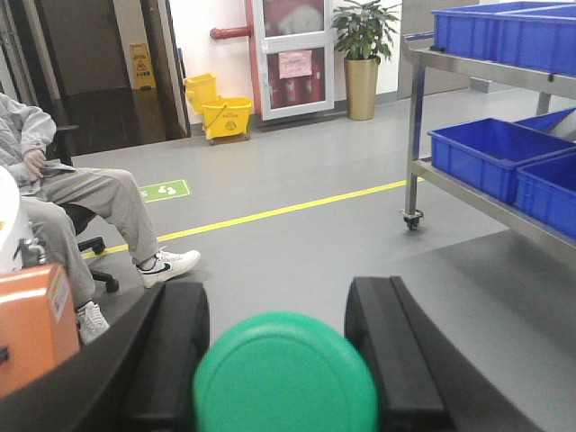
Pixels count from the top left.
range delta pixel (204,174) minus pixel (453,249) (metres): 1.05
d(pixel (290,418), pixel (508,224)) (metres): 1.67
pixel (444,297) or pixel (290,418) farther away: pixel (444,297)
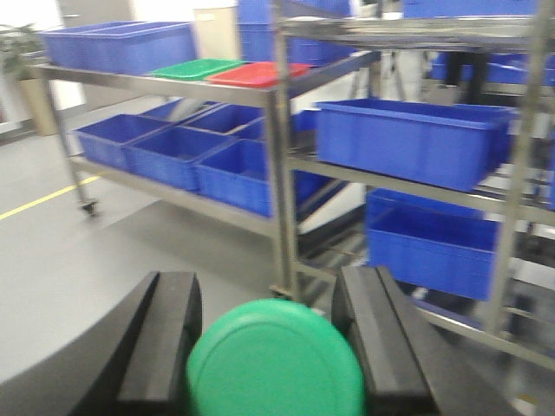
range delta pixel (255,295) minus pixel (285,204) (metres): 0.35
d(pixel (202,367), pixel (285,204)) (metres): 1.33
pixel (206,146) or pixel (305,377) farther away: pixel (206,146)
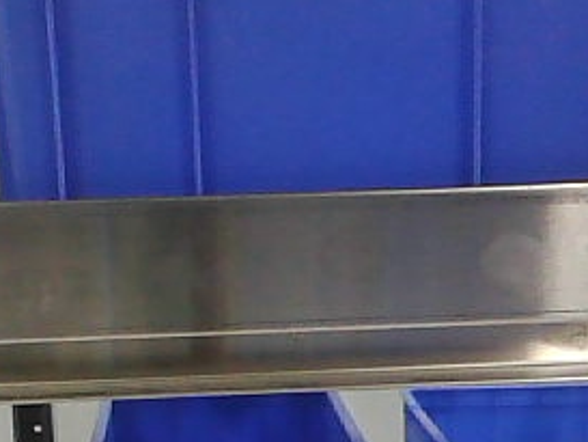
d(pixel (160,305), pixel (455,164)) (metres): 0.16
